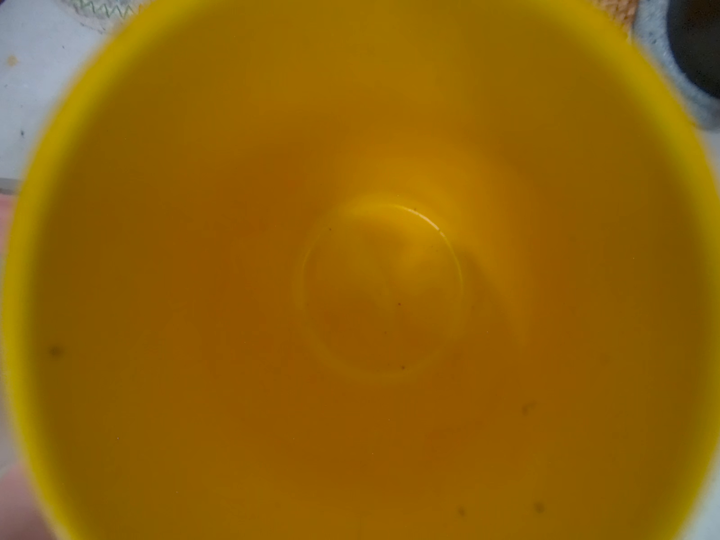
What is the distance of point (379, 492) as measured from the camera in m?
0.070

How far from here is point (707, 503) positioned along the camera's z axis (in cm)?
14.3

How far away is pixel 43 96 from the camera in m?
0.184

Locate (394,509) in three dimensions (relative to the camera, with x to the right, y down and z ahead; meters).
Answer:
(0.008, 0.049, 0.063)

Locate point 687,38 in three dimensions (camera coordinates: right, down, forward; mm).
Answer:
(167, -110, 149)

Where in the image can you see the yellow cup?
(377, 280)

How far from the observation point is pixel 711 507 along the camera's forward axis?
142 mm

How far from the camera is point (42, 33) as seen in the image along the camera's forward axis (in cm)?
18.7

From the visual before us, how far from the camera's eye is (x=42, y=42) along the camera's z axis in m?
0.187

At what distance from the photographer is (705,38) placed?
0.143m

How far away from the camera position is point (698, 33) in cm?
14.5
